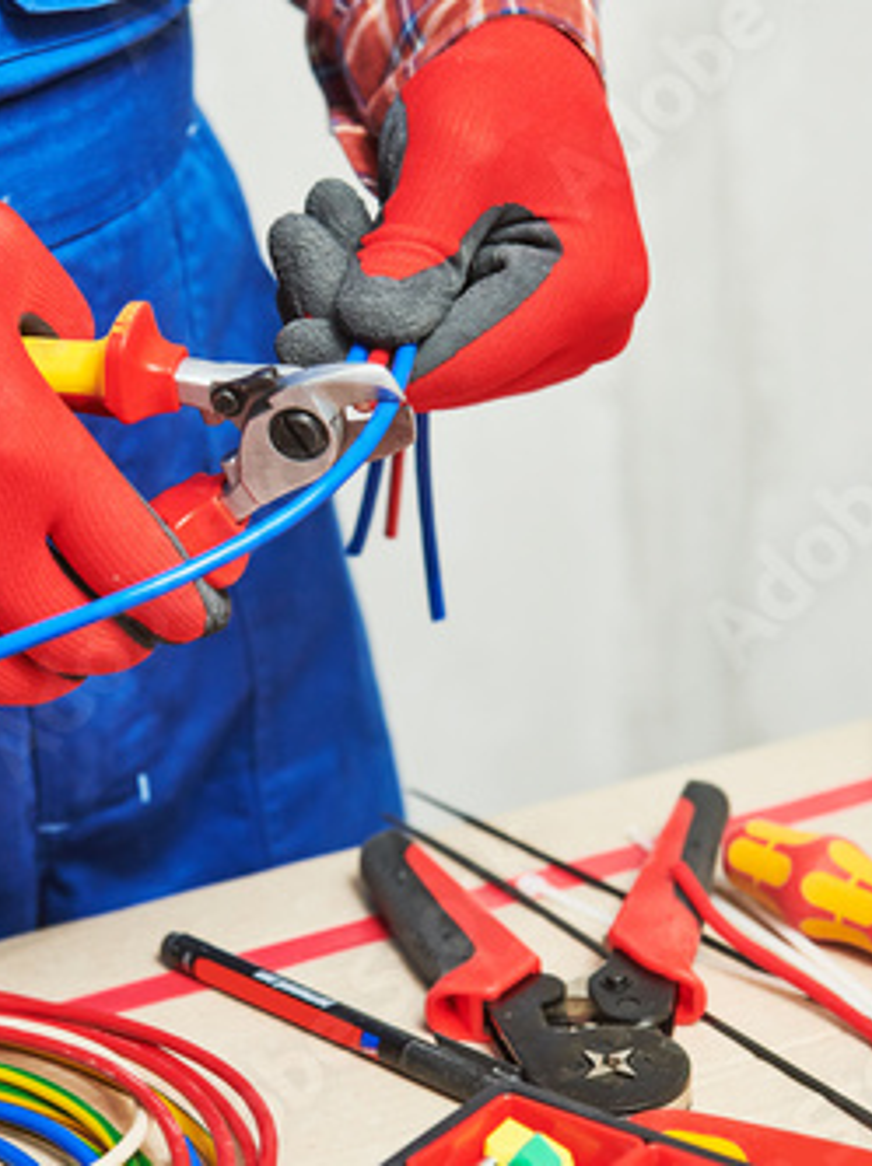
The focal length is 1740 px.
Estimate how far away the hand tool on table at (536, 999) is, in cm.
62.7
